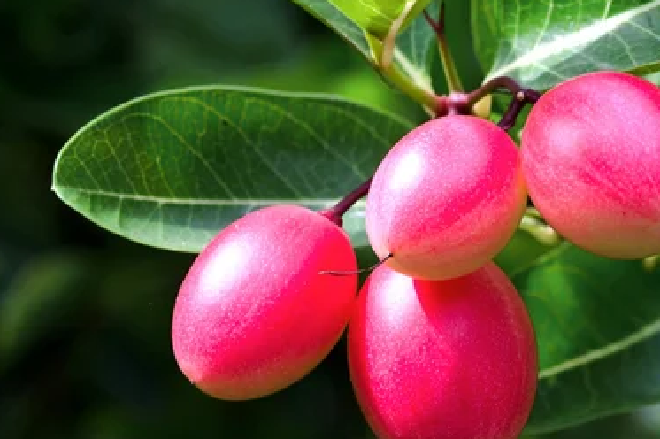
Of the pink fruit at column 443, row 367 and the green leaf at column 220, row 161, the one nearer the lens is the pink fruit.
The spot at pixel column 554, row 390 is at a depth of 26.0 cm.
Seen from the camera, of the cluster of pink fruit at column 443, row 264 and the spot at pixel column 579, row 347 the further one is the spot at pixel column 579, row 347.
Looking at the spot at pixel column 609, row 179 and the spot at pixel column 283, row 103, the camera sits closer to the spot at pixel column 609, row 179.
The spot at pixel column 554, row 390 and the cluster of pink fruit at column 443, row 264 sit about 5.3 cm from each other.
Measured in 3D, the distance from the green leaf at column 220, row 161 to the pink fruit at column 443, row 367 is 4.8 cm.
